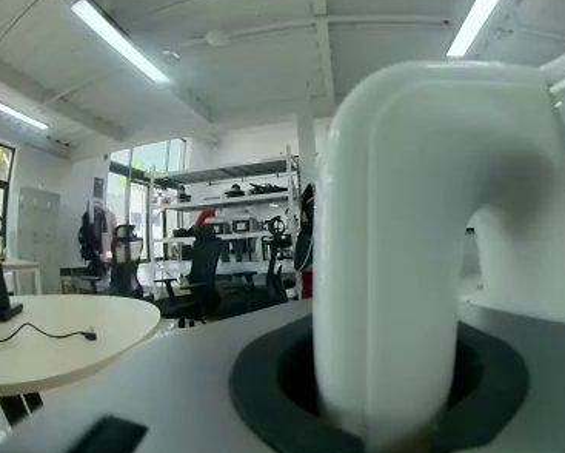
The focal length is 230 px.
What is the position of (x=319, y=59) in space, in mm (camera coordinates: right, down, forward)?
(274, -1733, 2048)

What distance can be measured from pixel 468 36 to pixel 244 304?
2.865 metres

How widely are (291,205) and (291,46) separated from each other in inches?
63.58

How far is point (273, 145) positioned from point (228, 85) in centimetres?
275.9

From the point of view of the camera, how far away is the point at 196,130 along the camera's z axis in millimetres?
3346

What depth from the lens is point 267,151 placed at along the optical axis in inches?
208.49

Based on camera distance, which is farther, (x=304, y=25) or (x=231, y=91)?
(x=231, y=91)

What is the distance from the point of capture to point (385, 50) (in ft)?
5.793

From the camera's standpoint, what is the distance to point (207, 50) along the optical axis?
196.8 cm

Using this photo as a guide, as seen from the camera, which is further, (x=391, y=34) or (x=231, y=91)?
(x=231, y=91)

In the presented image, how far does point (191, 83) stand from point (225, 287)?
2.240 meters

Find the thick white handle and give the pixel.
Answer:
(390, 230)

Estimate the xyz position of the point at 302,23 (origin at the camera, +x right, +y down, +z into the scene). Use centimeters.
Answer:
(3.5, -169.2, 155.7)

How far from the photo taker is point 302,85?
8.376 ft

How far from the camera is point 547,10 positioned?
0.578m

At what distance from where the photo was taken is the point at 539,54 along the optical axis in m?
1.114

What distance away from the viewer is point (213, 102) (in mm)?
2929

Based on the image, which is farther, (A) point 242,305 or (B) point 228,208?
(B) point 228,208
